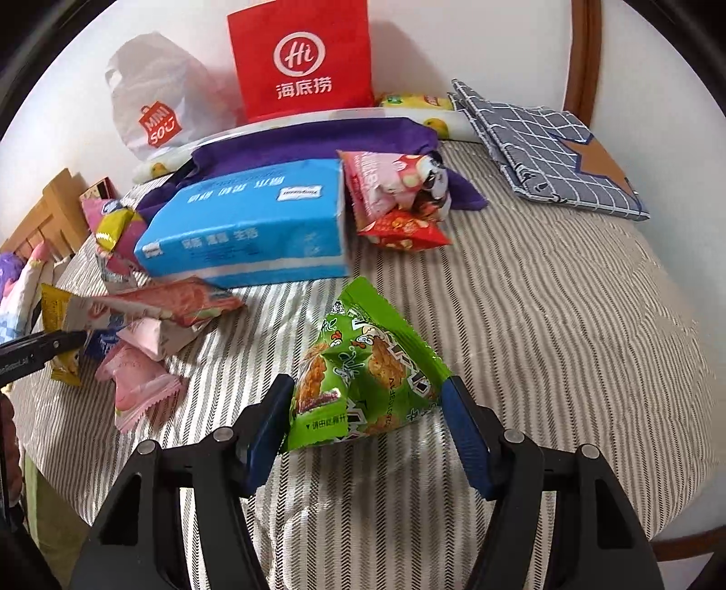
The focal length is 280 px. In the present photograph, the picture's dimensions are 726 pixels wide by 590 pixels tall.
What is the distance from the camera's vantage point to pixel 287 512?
0.340ft

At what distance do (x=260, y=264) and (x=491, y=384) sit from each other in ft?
0.525

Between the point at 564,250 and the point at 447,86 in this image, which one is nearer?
the point at 564,250

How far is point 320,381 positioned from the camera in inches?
3.46

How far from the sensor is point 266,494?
0.356 ft

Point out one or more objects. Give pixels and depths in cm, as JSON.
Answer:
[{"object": "blue tissue pack", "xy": [245, 227], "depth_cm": 14.8}, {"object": "green packet", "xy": [363, 377], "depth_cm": 9.2}]

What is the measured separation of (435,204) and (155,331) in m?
0.209

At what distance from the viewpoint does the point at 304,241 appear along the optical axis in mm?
160

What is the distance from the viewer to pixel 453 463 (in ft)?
0.384

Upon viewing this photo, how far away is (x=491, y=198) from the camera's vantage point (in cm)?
26.0

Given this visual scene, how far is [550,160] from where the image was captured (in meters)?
0.279

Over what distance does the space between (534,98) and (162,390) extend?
30.49 inches

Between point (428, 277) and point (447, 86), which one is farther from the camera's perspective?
point (447, 86)

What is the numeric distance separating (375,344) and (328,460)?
6.8 centimetres

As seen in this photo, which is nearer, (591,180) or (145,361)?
(145,361)

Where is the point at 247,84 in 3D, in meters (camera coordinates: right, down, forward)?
(-0.207, -0.385, 0.330)

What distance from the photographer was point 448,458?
0.389 ft

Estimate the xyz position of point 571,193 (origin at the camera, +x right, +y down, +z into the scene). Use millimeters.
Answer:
(232, -132, 237)
